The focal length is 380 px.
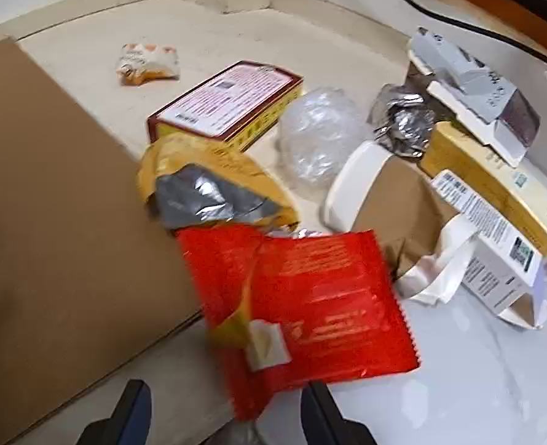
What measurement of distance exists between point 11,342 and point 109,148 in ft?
0.464

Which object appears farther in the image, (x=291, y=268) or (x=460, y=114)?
(x=460, y=114)

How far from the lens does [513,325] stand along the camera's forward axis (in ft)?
0.648

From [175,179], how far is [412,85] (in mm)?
204

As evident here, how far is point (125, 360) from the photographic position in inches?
5.52

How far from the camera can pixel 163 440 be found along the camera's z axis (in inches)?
5.02

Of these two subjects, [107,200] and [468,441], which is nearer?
[468,441]

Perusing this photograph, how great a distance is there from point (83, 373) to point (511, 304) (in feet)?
0.770

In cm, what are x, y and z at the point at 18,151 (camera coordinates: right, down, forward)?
(-17.8, -5.9, 22.2)

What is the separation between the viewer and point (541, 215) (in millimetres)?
210

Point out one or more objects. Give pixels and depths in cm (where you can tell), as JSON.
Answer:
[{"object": "small orange packet", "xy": [148, 63], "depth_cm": 28.9}, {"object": "red snack wrapper", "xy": [305, 304], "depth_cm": 16.3}, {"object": "yellow wrapper", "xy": [219, 187], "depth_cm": 16.6}, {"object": "cardboard sheet", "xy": [28, 248], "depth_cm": 17.0}, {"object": "black cable", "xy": [491, 34]}, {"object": "red box", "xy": [225, 104], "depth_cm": 24.7}]

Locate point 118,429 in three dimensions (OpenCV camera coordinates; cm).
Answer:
(-3.9, 5.2, 7.9)

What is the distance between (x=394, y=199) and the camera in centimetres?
19.1

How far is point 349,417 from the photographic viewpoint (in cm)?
15.0

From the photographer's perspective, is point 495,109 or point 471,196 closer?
point 471,196

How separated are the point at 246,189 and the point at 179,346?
0.252 ft

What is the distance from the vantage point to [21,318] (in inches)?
5.65

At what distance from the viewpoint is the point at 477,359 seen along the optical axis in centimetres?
17.8
